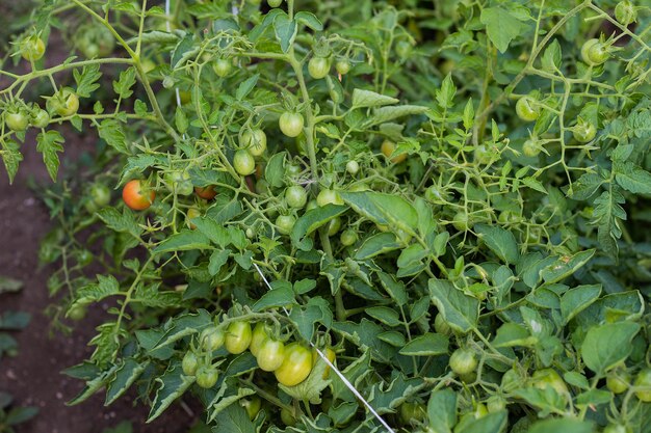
Please, the length of the small cherry tomato at x=294, y=364, in inches?
approx. 1.2 inches
Find the distance between the small cherry tomato at x=294, y=364 and the camera. Use inches.
approx. 30.6 inches
